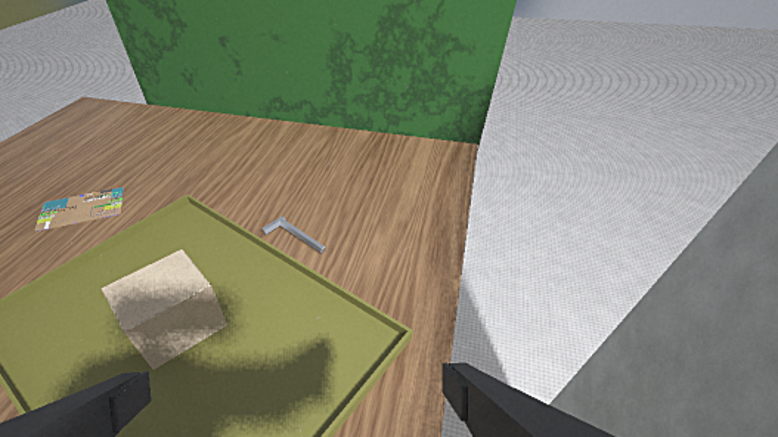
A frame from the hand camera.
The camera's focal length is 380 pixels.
Question: How much farther forward along the tool axis is the tray located at (205,397) than the fingertips, in m?
Answer: 0.124 m

Question: How much farther forward along the tool axis is the hex key located at (294,232) than the fingertips, in m?
Answer: 0.250 m

Question: How much farther forward along the tool axis is the box located at (166,307) than the fingertips, in m?
Answer: 0.123 m

